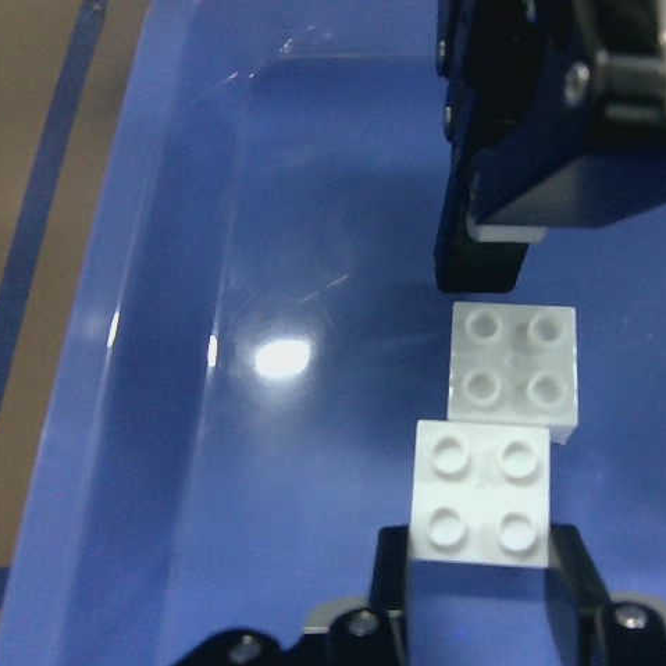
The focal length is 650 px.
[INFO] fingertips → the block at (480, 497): 22 mm.
